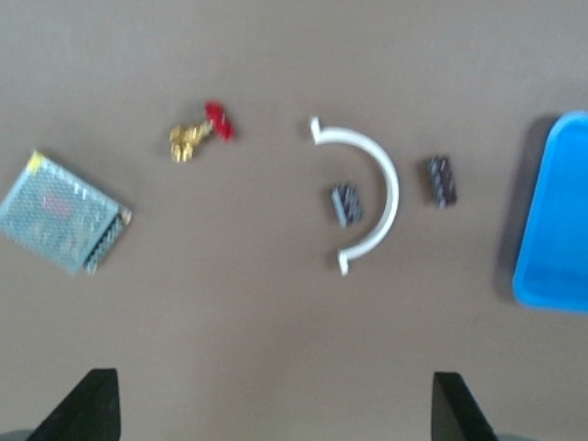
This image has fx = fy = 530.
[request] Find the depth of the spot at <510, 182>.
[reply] Relative to the camera, the spot at <510, 182> sits at a depth of 70.4 centimetres.
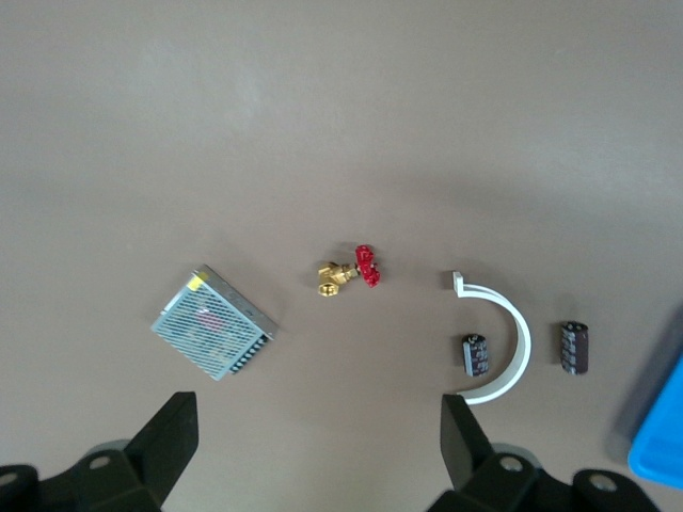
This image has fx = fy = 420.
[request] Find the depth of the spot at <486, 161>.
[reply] Relative to the camera, the spot at <486, 161> sits at a depth of 48.5 centimetres.
